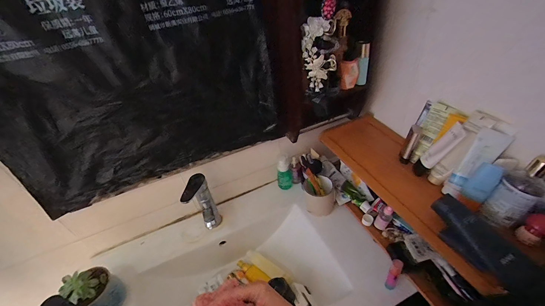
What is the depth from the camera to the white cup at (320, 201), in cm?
74.5
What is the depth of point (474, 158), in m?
0.472
